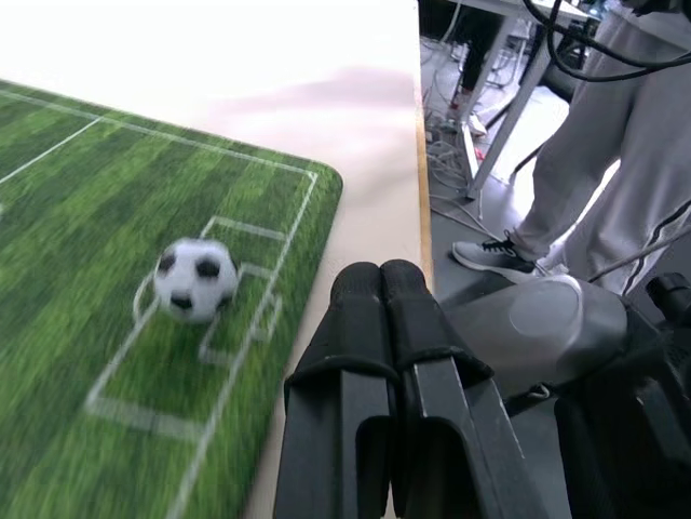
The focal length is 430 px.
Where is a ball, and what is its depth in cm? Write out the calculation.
Pixel: (197, 278)
Opposite edges: (168, 310), (222, 243)
Apparent span = √((222 − 168)² + (310 − 243)²) = 86 px
Physical span ≈ 2.5 cm
Depth = focal length × physical span / apparent span = 430 × 2.5 / 86 = 12.5 cm
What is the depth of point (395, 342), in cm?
7.1
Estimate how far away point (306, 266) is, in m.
0.15
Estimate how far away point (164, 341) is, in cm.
12.2
